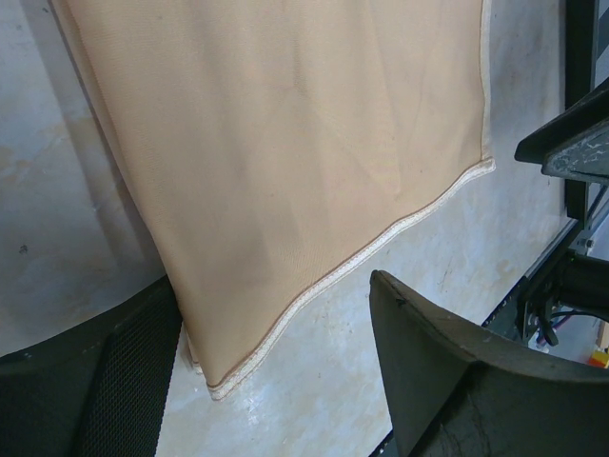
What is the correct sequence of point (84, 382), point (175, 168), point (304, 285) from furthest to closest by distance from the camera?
point (304, 285) → point (175, 168) → point (84, 382)

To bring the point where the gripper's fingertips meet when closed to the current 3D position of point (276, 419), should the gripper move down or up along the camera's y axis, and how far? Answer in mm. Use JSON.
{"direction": "down", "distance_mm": 80}

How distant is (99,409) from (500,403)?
71 mm

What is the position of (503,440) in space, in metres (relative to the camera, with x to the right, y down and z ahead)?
(0.030, 0.032, 0.064)

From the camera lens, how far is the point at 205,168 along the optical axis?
0.459 ft

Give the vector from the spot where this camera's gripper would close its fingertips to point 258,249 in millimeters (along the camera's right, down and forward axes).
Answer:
(-8, -11, 16)

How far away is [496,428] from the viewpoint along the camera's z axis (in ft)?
0.216

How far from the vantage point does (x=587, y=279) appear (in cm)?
46.3

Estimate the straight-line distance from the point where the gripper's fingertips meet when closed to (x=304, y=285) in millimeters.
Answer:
44

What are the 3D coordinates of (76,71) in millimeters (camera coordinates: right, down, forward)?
(-64, -44, 111)

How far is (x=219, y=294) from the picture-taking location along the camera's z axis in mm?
153

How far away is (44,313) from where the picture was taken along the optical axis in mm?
120

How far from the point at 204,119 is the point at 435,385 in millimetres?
104

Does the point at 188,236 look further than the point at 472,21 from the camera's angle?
No

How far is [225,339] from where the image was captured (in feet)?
0.522

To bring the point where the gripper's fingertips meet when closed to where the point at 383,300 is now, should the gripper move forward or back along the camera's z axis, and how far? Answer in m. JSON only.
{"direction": "back", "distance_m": 0.019}

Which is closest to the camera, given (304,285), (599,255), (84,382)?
(84,382)

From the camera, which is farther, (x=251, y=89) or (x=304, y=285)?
(x=304, y=285)

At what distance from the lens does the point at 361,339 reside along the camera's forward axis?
250 millimetres

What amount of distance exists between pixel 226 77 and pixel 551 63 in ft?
1.072

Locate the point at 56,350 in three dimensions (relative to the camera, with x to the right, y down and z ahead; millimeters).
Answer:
(-47, 23, 74)

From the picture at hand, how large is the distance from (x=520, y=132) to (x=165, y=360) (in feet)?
1.080

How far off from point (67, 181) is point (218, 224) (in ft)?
0.170

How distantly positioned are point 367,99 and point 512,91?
0.578 ft

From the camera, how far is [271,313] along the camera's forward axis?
176 mm

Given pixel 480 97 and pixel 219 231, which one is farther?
pixel 480 97

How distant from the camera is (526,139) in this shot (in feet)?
0.888
